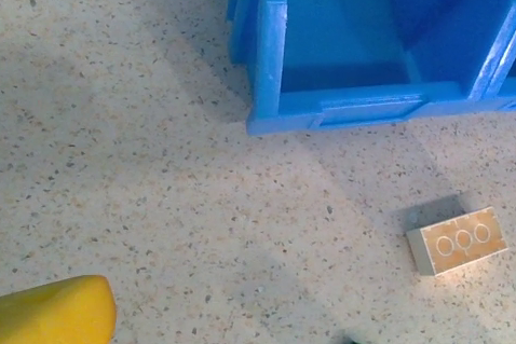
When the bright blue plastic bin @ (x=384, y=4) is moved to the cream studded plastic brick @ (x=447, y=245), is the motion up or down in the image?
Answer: down
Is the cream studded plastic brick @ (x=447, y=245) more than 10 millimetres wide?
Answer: yes
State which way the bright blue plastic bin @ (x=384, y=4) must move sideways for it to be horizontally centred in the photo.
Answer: left
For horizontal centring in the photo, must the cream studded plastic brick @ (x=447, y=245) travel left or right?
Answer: left
